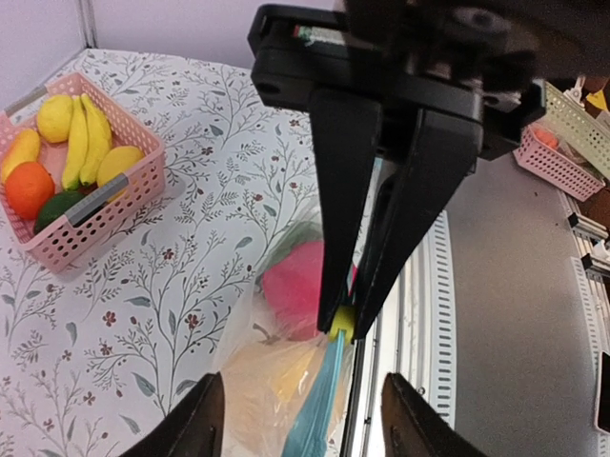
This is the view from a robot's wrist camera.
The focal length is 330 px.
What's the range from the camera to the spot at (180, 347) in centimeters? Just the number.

31.0

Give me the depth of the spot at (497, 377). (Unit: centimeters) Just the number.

34.8

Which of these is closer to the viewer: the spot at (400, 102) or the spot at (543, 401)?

spot at (400, 102)

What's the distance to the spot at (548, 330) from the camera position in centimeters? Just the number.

40.1

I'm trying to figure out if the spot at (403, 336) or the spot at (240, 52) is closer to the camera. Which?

spot at (403, 336)

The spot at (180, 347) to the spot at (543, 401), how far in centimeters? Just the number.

49.7

